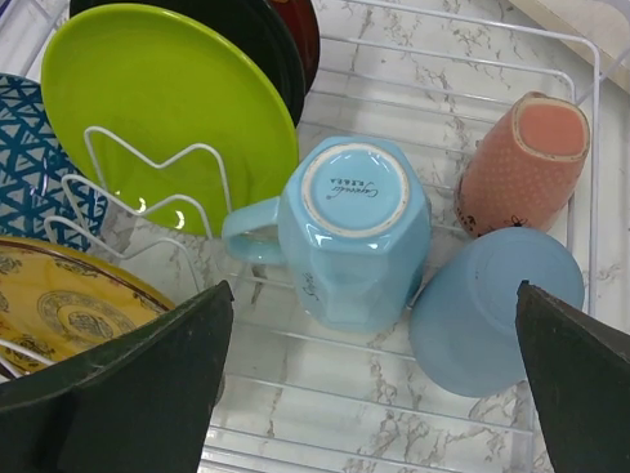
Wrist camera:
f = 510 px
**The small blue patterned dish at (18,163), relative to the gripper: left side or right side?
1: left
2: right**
1

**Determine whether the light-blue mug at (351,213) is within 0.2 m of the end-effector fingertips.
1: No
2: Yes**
2

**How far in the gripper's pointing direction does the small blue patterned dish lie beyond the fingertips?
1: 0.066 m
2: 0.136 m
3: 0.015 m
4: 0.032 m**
2

